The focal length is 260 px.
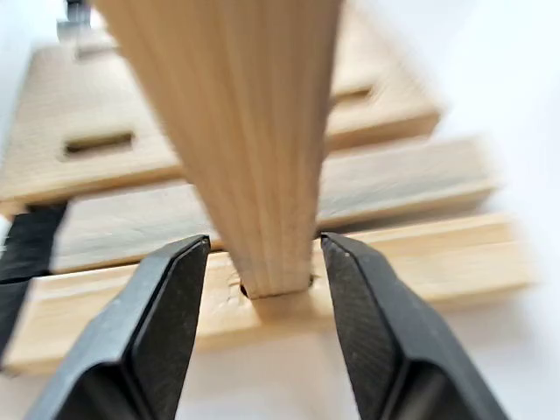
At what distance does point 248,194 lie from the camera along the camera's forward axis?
2.35 inches

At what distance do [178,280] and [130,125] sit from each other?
107 millimetres

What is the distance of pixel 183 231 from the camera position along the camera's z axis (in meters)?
0.115

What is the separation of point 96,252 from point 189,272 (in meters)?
0.067

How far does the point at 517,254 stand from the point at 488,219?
1.8cm

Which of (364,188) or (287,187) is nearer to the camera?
(287,187)

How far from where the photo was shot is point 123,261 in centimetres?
11.5

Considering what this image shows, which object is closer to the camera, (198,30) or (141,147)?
(198,30)

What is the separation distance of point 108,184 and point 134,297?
91mm

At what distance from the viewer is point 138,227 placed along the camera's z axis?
0.121 metres

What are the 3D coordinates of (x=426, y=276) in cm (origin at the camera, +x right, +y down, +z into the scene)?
(6.0, 2.0, 10.6)

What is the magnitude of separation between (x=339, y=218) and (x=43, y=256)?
0.437ft

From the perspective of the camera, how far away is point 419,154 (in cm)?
13.2

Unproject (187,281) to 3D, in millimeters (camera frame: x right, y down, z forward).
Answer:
(-25, 16, 75)

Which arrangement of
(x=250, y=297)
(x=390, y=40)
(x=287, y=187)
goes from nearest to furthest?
(x=287, y=187) < (x=250, y=297) < (x=390, y=40)

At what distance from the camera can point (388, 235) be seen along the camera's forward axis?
119 mm

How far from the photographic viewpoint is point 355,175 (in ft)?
0.424

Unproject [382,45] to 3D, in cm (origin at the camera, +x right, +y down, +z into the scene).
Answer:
(6.5, -10.9, 16.2)

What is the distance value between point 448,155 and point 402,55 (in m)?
0.070

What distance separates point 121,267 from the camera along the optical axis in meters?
0.112

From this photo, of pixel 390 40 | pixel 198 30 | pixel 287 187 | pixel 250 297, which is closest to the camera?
pixel 198 30

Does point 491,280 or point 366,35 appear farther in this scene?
point 366,35

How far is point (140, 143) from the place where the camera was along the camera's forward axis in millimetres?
133
